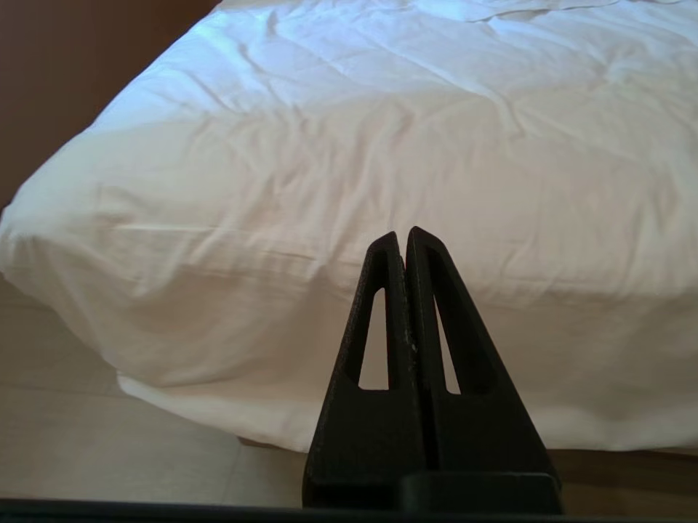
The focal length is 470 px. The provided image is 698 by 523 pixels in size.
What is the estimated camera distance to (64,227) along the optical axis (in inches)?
18.58

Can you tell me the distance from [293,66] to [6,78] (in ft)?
3.810

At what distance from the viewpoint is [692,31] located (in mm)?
718

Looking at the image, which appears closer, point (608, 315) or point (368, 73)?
point (608, 315)

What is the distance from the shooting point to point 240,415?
1.845ft

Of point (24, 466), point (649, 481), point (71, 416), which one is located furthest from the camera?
point (71, 416)

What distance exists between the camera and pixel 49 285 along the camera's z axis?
0.508 m

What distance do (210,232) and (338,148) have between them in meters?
0.158

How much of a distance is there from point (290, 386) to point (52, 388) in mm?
705

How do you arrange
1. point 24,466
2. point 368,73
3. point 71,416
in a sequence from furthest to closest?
point 71,416
point 24,466
point 368,73

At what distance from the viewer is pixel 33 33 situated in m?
1.436

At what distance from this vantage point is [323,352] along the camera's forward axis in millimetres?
490

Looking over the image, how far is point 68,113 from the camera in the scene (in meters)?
1.584

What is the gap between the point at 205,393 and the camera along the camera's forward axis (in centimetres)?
56.7

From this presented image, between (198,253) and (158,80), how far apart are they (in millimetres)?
329

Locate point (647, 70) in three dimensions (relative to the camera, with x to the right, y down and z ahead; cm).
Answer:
(40.1, -25.7, 61.9)

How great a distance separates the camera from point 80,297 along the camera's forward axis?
1.662ft

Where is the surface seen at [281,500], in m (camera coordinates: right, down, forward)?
(-0.115, 0.405, 0.791)

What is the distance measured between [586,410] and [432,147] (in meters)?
0.321

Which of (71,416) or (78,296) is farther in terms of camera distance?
(71,416)

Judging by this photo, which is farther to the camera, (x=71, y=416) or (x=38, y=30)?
(x=38, y=30)

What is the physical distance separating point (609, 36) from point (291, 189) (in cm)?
59.5

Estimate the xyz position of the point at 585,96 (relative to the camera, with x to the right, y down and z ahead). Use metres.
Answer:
(0.292, -0.204, 0.572)
